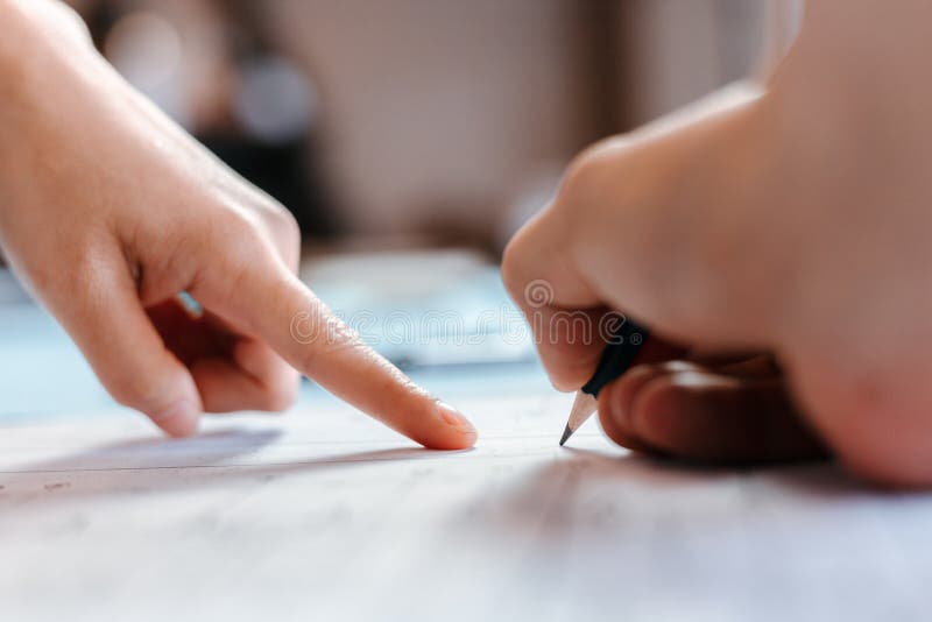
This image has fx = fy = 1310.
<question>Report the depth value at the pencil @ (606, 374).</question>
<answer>10.8 inches</answer>
